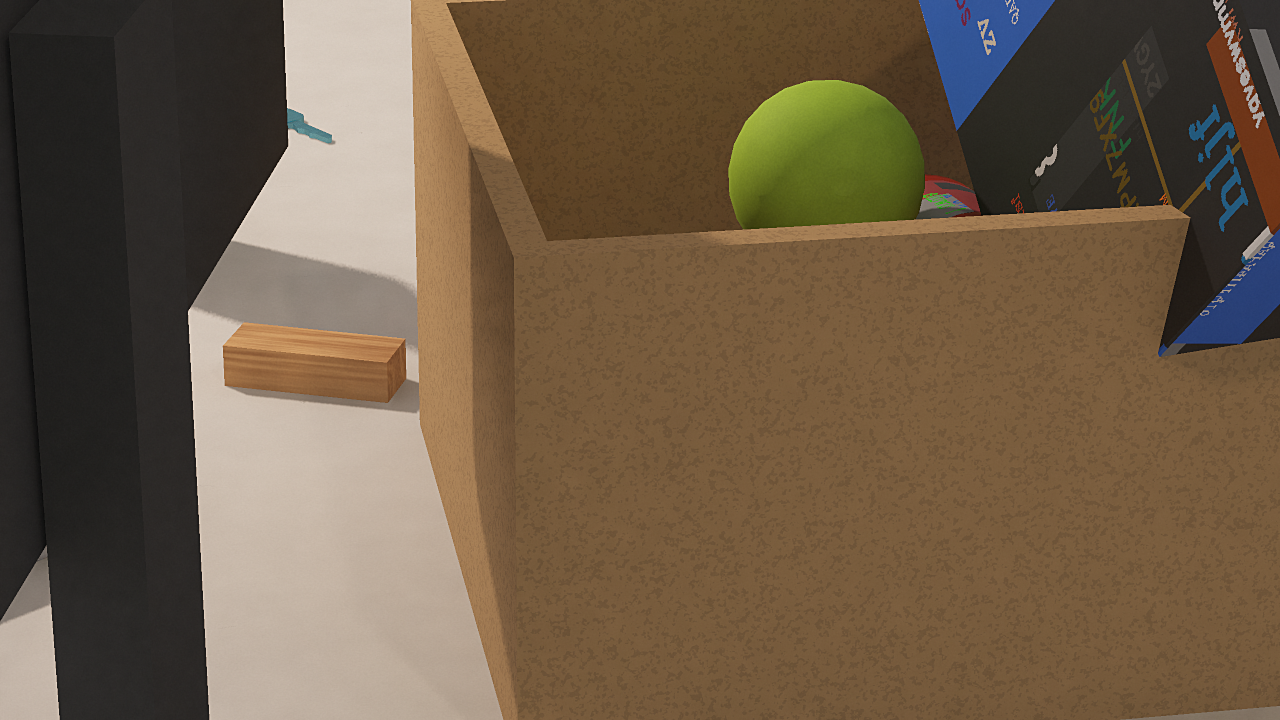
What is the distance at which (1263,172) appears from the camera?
0.91 metres

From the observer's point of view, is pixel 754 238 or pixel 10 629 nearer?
pixel 754 238

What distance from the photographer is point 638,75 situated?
45.62 inches

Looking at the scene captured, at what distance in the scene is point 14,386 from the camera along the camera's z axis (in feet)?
2.50

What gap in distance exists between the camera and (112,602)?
79.5cm

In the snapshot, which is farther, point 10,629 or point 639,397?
point 10,629

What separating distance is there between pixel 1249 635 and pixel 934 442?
0.13 meters

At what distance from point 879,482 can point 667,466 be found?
0.217 ft

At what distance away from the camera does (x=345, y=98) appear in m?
1.56

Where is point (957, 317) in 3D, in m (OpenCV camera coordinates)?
(0.094, -0.013, 0.942)

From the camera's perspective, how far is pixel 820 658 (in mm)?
980

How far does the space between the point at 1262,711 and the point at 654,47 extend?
330 millimetres

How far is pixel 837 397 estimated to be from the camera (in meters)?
0.94

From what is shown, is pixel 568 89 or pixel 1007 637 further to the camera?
pixel 568 89

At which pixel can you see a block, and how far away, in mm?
[315,362], 1229 mm

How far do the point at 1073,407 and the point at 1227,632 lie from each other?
9.9 centimetres

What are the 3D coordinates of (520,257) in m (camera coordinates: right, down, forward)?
(-0.034, -0.029, 0.909)

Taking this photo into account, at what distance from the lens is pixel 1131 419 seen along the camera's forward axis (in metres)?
0.97
